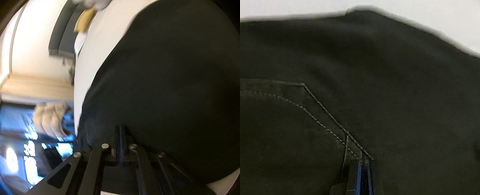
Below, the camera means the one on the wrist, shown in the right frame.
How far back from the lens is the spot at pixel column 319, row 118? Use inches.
4.6 in
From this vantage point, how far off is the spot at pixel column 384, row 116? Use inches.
5.4 in
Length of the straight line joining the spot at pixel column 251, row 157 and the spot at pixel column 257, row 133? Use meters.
0.013 m
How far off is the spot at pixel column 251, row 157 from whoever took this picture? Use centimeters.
9.1 cm
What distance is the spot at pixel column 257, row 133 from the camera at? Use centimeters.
9.6 cm
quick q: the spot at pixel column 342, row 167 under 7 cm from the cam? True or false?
false
